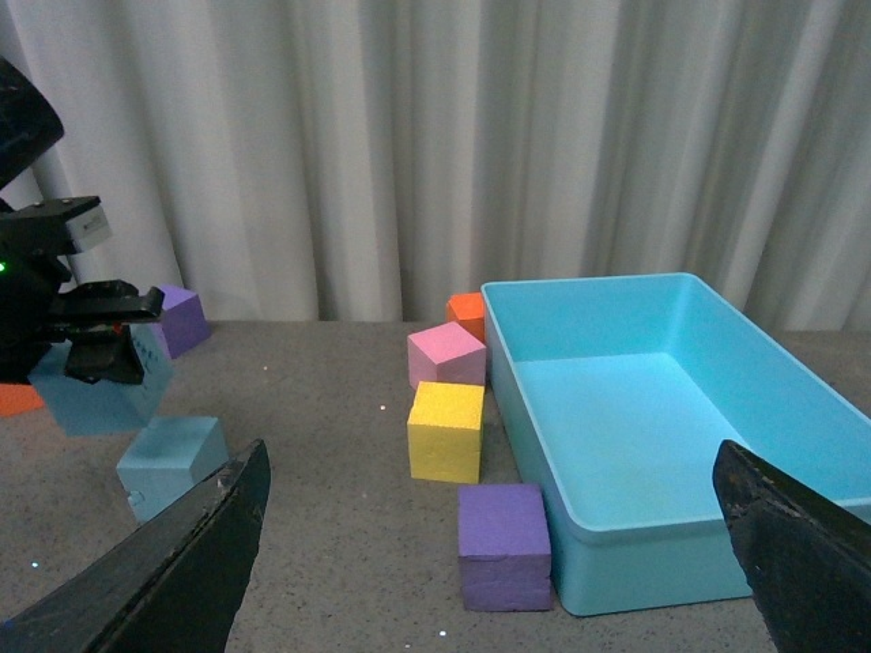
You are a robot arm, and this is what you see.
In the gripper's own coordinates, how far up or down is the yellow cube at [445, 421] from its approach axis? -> 210 millimetres down.
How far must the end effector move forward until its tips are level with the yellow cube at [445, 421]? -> 267 millimetres.
